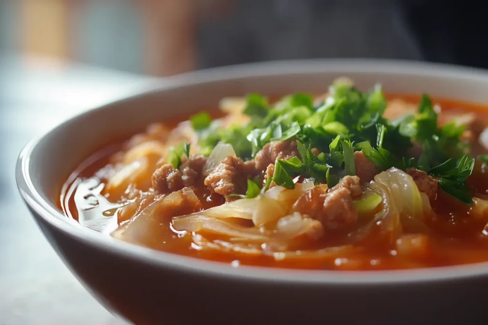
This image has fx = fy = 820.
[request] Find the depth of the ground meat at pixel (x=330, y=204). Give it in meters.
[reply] approximately 0.222 meters
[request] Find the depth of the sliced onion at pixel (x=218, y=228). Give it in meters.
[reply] approximately 0.230 meters
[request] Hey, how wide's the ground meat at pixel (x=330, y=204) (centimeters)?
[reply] approximately 1.7 centimeters
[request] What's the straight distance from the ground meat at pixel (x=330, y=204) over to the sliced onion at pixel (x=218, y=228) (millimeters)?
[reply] approximately 32 millimeters
